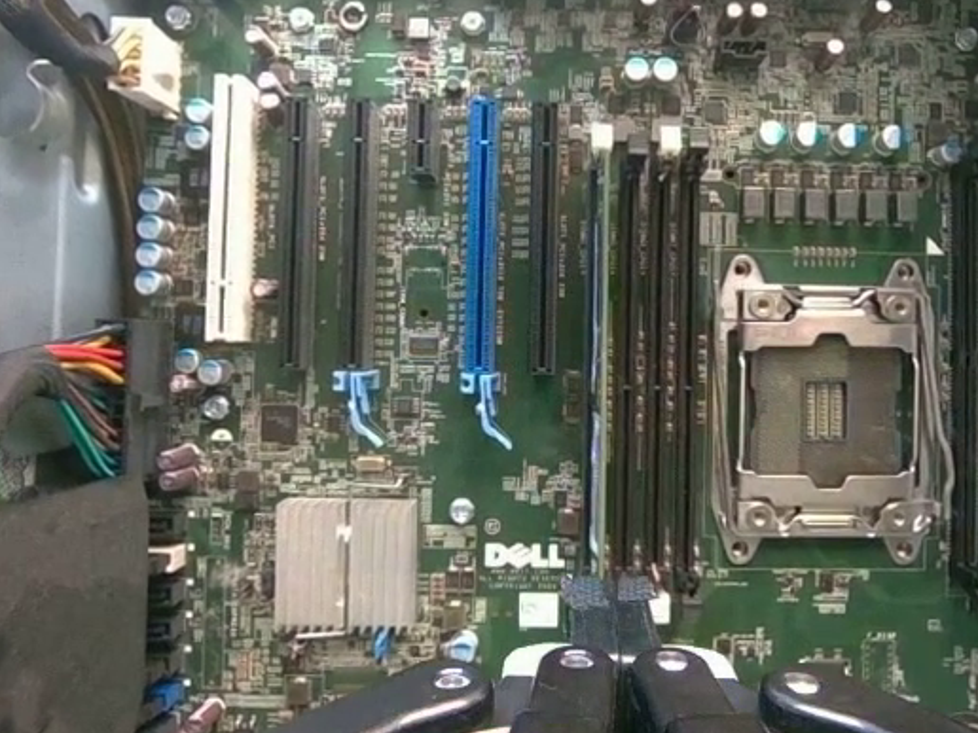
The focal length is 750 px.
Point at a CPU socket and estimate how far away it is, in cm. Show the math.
Location: (827, 432)
Opposite edges: (826, 286), (826, 536)
Size in pixels = 536 - 286 = 250 px
True size ≈ 8.5 cm
Depth = focal length × true size / size in pixels = 750 × 8.5 / 250 = 25.5 cm
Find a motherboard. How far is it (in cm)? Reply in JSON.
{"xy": [624, 275], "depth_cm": 25.5}
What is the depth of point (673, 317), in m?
0.254
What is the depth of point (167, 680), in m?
0.246
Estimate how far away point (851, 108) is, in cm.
26.0
